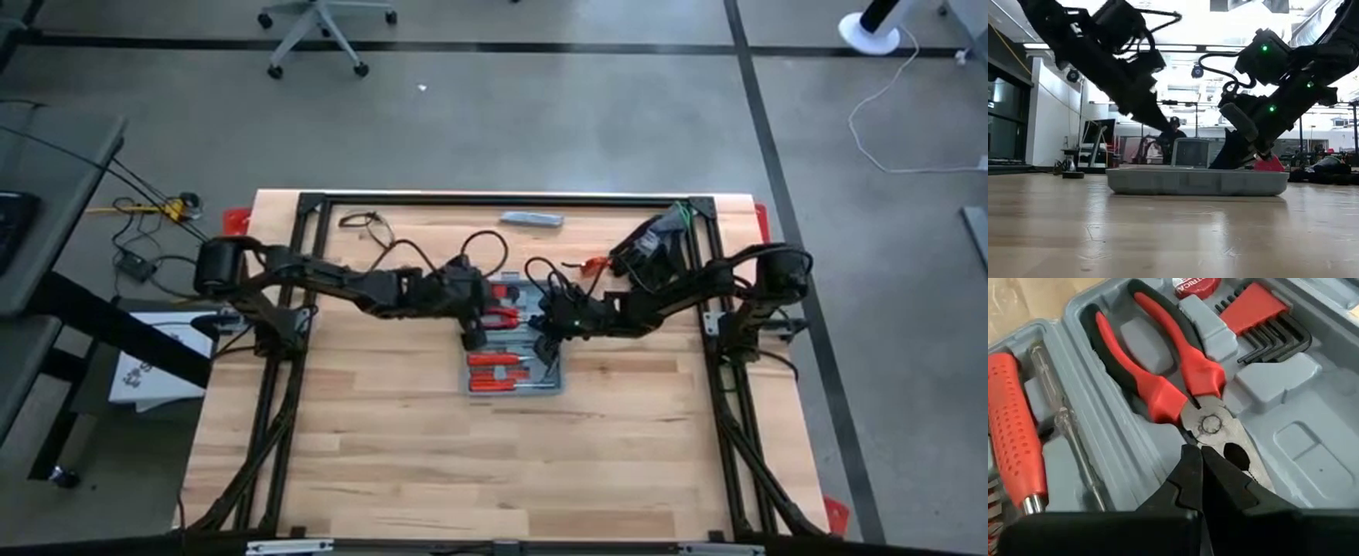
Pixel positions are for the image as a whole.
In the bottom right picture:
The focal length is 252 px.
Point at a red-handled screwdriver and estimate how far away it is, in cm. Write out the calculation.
Position in the image: (1009, 429)
Opposite edges: (992, 438), (1036, 428)
Apparent size = √((1036 - 992)² + (438 - 428)²) = 45 px
True size ≈ 2.2 cm
Distance from the camera = focal length × true size / apparent size = 252 × 2.2 / 45 = 12.3 cm
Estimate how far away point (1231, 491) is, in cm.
6.8
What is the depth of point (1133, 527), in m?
0.034
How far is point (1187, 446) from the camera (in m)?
0.104
